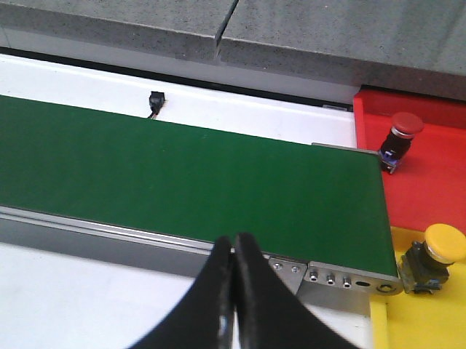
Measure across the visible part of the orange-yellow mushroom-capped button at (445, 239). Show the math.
Actual span ≈ 3.5 cm
Edges: (445, 224), (445, 262)
Span in the image = 262 - 224 = 38 px
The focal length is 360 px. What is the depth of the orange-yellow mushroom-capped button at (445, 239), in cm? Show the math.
Depth = focal length · actual span / span in the image = 360 · 3.5 / 38 = 33.2 cm
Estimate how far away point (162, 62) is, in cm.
57.6
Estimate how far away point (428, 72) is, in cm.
49.0
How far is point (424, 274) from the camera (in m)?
0.339
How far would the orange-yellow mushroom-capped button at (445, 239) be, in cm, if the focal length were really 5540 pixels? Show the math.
Depth = focal length · actual span / span in the image = 5540 · 3.5 / 38 = 510.3 cm
